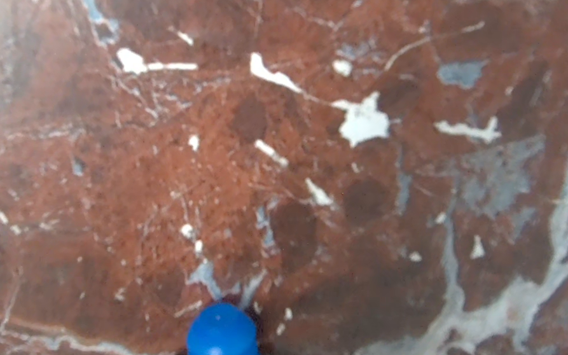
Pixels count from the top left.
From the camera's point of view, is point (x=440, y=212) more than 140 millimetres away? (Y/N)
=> N
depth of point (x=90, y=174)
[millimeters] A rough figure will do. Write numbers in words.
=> eighty-one millimetres
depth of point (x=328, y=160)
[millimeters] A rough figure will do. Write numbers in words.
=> eighty-nine millimetres
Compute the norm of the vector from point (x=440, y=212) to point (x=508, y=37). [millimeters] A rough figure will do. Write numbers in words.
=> thirty-five millimetres
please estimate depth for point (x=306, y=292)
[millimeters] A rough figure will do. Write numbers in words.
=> ninety-eight millimetres
